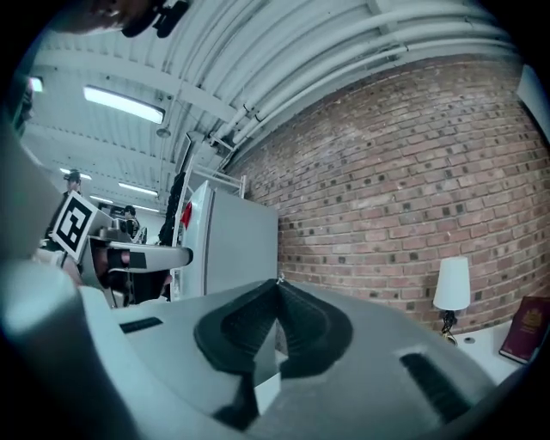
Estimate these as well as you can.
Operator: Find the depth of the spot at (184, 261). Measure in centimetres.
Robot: Roughly 14.5 centimetres.
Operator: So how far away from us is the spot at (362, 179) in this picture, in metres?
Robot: Around 0.641 metres.
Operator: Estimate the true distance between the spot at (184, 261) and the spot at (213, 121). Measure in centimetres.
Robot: It's about 217.4 centimetres.
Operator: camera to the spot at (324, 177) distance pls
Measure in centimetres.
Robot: 81.9 centimetres from the camera.
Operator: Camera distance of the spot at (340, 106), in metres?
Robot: Depth: 0.786 metres.
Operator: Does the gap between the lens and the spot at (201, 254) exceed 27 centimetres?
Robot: Yes.
